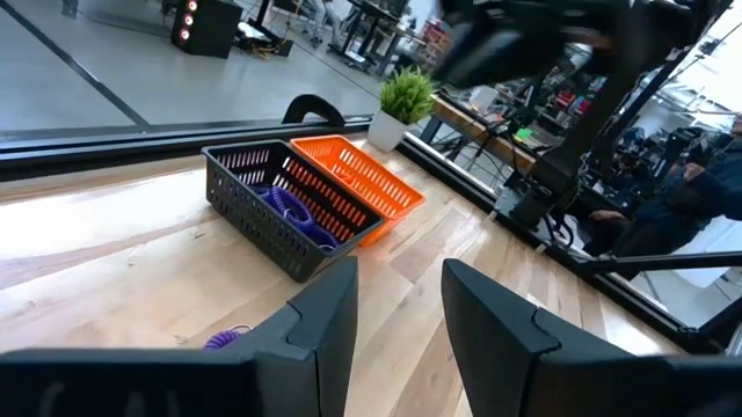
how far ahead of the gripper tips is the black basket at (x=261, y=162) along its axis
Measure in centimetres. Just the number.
30.8
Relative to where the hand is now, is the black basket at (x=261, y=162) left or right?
left
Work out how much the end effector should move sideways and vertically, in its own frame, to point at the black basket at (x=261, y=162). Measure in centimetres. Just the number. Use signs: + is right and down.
[-13.5, 3.4]
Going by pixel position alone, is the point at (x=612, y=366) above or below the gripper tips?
below
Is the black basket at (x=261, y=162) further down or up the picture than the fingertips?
up
